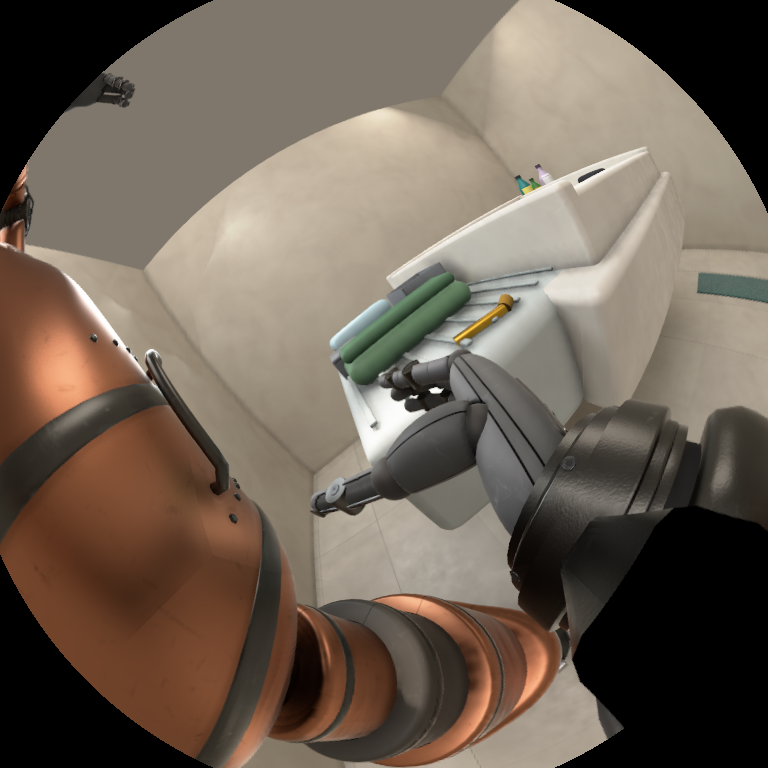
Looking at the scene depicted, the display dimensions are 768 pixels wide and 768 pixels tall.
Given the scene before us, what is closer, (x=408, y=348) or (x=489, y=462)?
(x=489, y=462)

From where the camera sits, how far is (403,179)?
5.770ft

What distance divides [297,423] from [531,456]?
85.24 inches

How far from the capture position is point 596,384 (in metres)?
0.296

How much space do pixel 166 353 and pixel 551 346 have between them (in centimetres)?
199.1

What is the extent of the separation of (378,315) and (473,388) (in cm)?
76.5

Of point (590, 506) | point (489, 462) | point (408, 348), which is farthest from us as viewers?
point (408, 348)

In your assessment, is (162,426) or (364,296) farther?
(364,296)

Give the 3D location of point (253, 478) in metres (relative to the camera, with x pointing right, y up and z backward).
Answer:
(-0.826, -0.598, -1.380)

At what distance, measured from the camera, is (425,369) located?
0.137 meters

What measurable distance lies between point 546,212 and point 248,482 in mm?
1717

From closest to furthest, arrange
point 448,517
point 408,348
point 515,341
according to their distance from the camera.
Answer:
point 515,341, point 448,517, point 408,348

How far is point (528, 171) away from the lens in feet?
5.672

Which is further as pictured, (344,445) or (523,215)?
(344,445)

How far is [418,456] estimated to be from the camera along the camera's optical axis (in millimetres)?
81

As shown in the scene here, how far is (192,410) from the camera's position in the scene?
4.088 ft

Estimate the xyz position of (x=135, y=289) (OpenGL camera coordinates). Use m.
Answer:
(-1.921, 0.731, -1.180)

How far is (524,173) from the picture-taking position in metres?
1.792

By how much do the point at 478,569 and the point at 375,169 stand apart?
110.03 inches

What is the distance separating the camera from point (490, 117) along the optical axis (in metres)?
1.429

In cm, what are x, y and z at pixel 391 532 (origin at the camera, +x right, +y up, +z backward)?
(3.8, -75.0, -112.9)

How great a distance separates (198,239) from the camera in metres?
1.483

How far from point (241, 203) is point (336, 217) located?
0.852 metres
